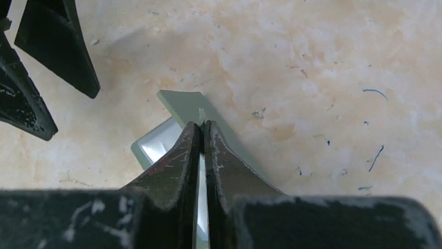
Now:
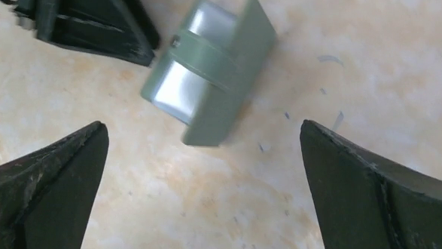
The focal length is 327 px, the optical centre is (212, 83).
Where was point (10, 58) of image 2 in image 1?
hidden
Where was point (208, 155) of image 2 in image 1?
hidden
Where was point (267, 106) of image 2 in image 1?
[310, 130]
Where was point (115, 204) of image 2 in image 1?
hidden
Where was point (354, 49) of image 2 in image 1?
[399, 85]
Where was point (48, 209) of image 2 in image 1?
on the gripper
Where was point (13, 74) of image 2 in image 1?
hidden
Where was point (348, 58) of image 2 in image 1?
[392, 93]
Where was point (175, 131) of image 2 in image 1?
hidden
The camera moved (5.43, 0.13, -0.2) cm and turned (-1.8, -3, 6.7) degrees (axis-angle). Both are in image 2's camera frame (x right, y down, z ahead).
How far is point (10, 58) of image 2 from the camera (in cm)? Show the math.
In image 1: hidden, so can't triangulate
Depth by eye ≈ 33.2 cm
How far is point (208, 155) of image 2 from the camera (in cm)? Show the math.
In image 1: hidden, so can't triangulate
Depth by eye ≈ 27.5 cm
